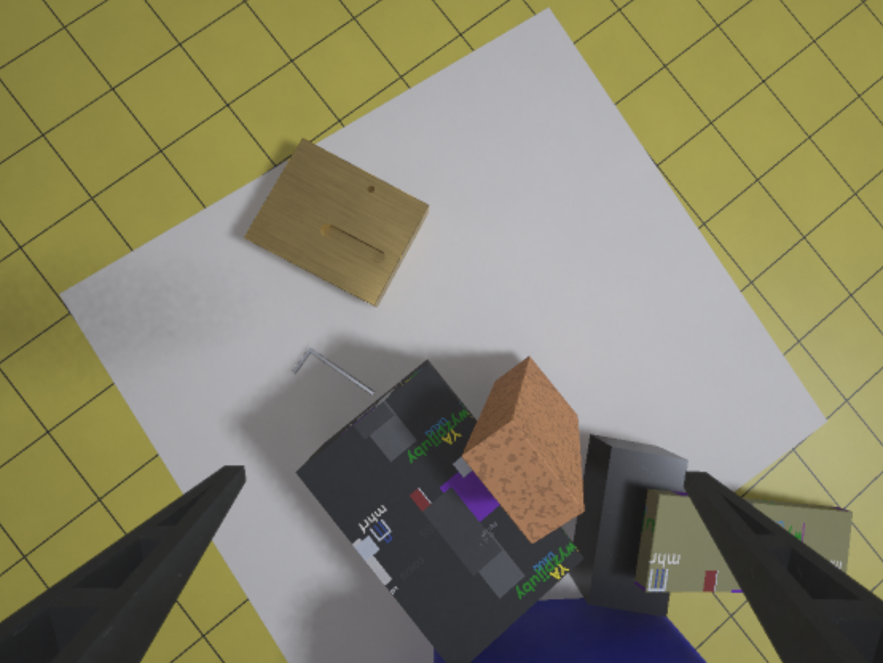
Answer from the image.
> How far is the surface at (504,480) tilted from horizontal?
21 degrees.
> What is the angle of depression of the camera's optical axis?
88 degrees.
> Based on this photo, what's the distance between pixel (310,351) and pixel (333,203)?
3.8 in.
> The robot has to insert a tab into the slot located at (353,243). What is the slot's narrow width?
0.3 in.
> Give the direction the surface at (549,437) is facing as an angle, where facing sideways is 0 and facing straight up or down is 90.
21 degrees.
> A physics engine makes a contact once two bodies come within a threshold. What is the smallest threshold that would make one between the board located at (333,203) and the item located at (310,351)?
1.7 in.
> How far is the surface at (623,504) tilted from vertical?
90 degrees.
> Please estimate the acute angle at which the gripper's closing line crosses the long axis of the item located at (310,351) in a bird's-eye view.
34 degrees.
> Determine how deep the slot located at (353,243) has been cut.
0.4 in.
